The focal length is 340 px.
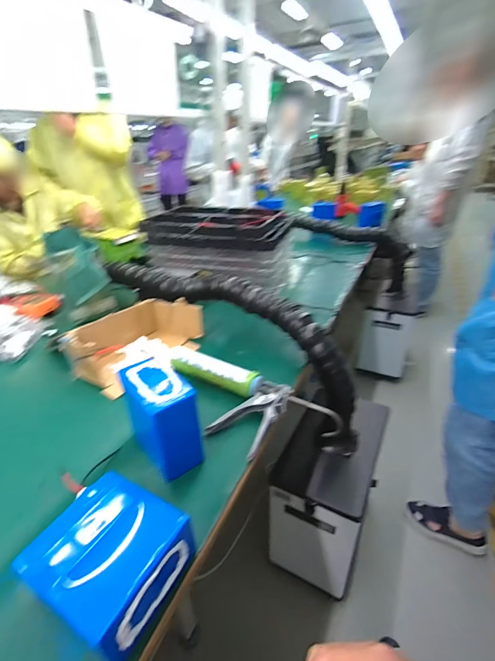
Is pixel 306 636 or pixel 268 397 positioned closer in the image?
pixel 268 397

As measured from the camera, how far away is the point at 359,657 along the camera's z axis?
0.817 feet

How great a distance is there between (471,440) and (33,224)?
206.9 cm

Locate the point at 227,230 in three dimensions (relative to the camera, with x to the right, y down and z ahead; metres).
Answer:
(-0.065, -0.321, 1.103)

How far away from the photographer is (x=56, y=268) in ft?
3.054

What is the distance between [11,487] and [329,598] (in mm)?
941

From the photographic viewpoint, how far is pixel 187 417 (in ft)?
1.675

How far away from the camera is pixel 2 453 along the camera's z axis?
0.614m

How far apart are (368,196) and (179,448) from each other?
7.964ft

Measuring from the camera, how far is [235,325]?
3.579 ft

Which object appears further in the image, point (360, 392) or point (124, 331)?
point (360, 392)

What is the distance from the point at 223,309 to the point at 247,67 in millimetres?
1036

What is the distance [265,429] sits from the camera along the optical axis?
595 mm

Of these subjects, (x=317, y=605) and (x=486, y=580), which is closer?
(x=317, y=605)

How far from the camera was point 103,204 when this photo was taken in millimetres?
1925

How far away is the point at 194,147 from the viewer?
8.506 feet

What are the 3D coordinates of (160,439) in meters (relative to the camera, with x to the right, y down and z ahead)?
(-0.130, 0.162, 0.492)

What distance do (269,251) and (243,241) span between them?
9.6cm

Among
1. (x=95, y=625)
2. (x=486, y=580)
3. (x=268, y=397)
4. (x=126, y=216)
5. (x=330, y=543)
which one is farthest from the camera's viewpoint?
(x=126, y=216)

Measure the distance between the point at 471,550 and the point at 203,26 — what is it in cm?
204.1

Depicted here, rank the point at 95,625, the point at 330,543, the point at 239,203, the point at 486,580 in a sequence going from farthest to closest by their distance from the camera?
the point at 239,203, the point at 486,580, the point at 330,543, the point at 95,625

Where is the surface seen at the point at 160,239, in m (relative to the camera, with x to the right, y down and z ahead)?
(-0.311, -0.322, 1.210)

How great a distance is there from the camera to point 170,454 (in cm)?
50.7
